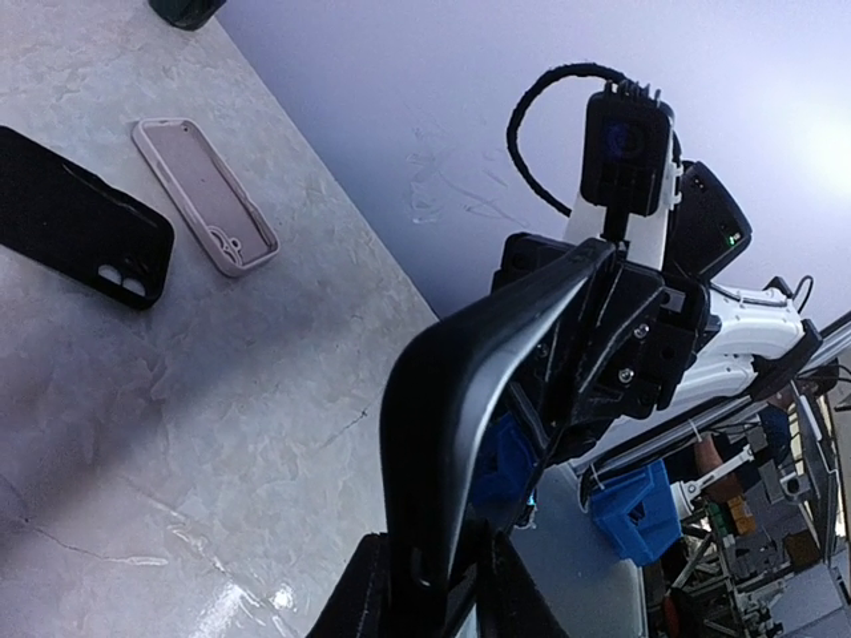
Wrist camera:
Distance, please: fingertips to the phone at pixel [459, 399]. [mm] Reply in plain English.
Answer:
Distance from the fingertips to the phone at pixel [459, 399]: 52 millimetres.
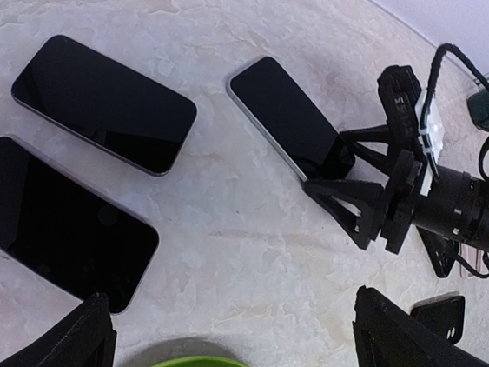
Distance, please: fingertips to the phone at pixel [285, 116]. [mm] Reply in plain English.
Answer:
Distance from the fingertips to the phone at pixel [285, 116]: 224 millimetres.
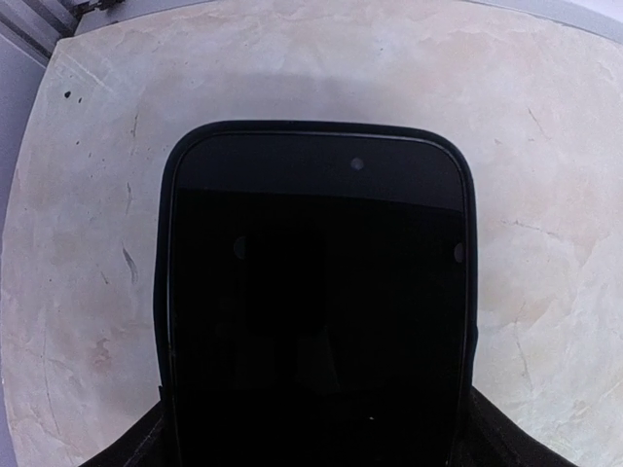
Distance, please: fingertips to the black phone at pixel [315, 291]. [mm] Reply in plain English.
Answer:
Distance from the fingertips to the black phone at pixel [315, 291]: 36 millimetres.
